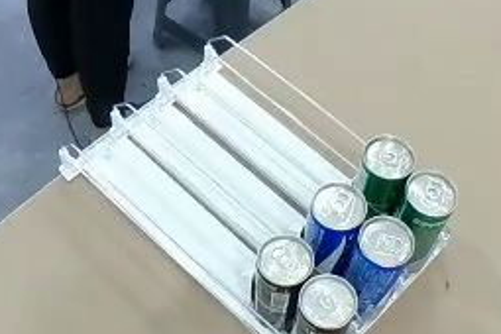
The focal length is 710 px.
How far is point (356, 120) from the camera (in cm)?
86.2
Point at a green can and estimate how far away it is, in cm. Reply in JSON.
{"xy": [427, 213], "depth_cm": 64.8}
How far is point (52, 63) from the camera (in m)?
1.68
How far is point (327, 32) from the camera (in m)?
0.93
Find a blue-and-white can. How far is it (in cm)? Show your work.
Location: (384, 248)
Edge pixels: (353, 257), (402, 273)
Apparent size = √((402 - 353)² + (273 - 257)²) = 52 px
Real size ≈ 4.6 cm
Depth = focal length × real size / apparent size = 710 × 4.6 / 52 = 62.8 cm
